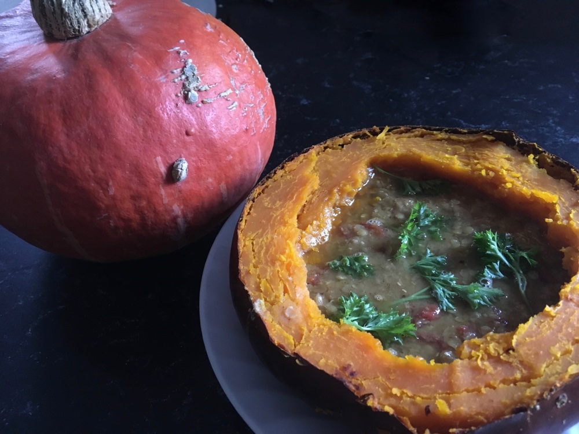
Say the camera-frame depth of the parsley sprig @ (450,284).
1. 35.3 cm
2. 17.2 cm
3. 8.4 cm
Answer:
1.
